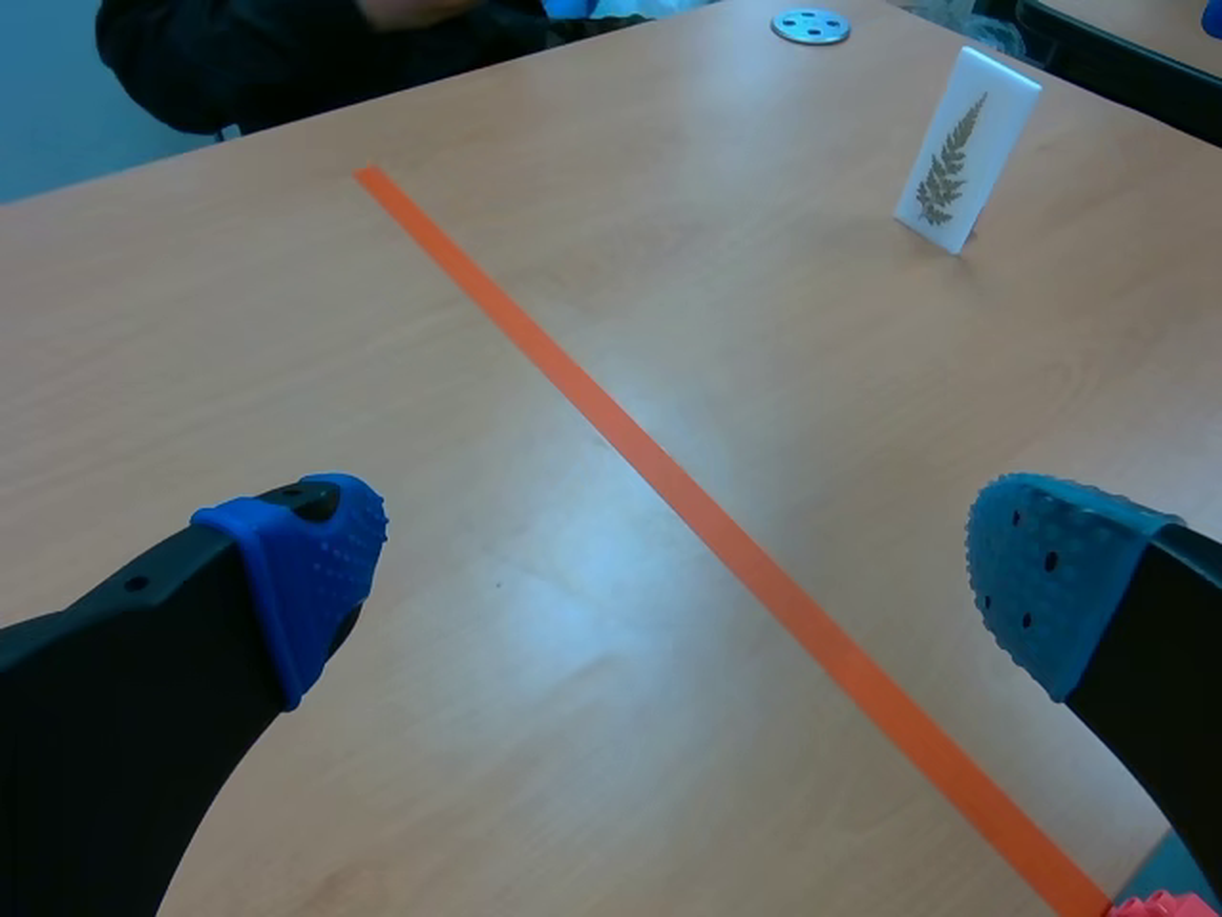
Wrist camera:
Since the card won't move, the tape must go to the right in the image to meet it.
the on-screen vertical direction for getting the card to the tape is down
